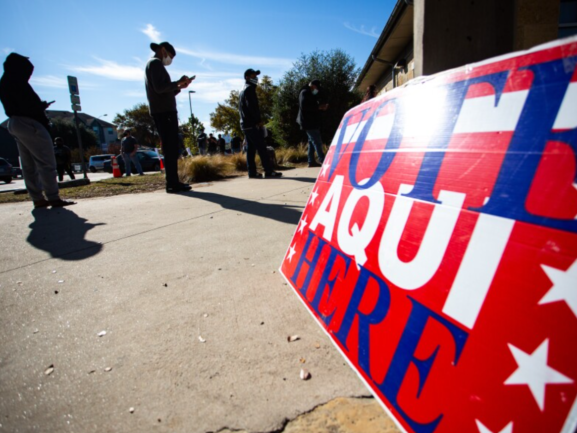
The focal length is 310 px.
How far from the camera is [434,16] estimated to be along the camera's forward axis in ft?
6.94

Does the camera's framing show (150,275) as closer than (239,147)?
Yes

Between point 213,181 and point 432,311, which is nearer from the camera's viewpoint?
point 432,311

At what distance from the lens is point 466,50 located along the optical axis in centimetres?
217

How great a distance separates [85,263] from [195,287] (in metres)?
1.03

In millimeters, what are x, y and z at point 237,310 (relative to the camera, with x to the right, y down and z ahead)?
(-252, 468, 1572)

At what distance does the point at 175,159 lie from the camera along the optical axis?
5.07 meters

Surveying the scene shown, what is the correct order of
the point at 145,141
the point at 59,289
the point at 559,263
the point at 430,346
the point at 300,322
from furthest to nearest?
the point at 145,141 > the point at 59,289 > the point at 300,322 > the point at 430,346 > the point at 559,263

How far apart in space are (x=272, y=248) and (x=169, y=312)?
3.11ft

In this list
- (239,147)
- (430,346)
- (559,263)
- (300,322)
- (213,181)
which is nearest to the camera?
(559,263)

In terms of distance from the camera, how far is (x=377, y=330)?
995mm

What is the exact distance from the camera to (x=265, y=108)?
29.2m

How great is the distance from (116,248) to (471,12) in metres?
3.18

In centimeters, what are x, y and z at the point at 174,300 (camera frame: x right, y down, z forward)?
(-62, 45, 172)

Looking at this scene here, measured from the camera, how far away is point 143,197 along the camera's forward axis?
4973 mm

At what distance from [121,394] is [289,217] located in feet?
7.39

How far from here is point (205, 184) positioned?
6607 millimetres

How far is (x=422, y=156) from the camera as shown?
1.07 metres

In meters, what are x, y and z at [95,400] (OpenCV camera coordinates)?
(-0.65, 0.63, 1.09)

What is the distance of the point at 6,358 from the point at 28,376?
0.21 m

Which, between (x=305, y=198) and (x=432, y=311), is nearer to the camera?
(x=432, y=311)

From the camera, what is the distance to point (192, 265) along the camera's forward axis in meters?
2.16

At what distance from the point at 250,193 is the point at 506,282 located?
14.0 ft
